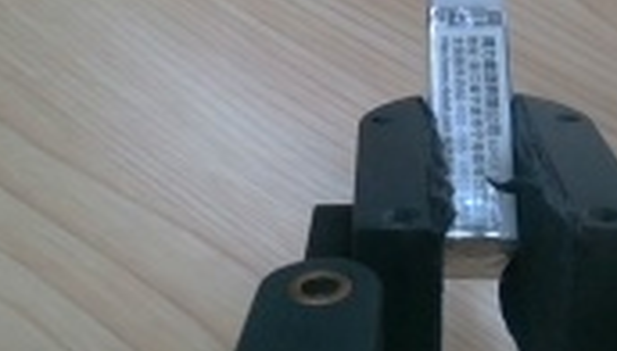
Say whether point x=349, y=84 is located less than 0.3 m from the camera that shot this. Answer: yes
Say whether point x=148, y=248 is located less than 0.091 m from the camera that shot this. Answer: no
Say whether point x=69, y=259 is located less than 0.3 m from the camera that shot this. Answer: yes
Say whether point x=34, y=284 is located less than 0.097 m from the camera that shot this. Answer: no
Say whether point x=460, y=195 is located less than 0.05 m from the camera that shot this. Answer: no
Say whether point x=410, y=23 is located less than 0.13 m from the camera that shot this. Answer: no
